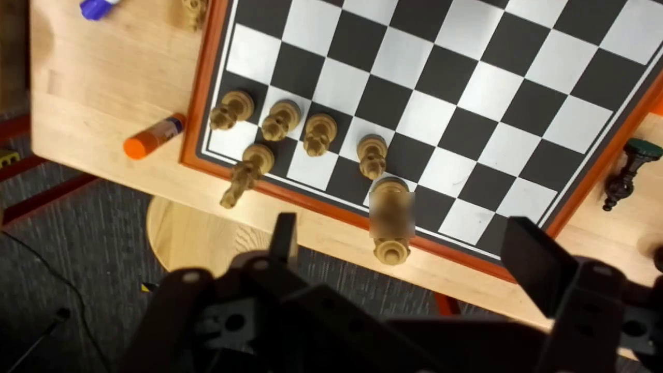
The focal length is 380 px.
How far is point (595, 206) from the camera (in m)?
0.37
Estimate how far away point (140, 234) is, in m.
1.68
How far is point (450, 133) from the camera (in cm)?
33.9
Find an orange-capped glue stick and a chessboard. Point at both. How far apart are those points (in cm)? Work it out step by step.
Orange-capped glue stick: pixel (141, 144), depth ≈ 30.5 cm
Chessboard: pixel (503, 88), depth ≈ 31.9 cm
Offset in the image plane ≈ 30.0 cm
Depth offset = 31.9 − 30.5 = 1.4 cm
Straight-line distance = √(offset in the image plane² + depth offset²) = √(30.0² + 1.4²) = 30.0 cm
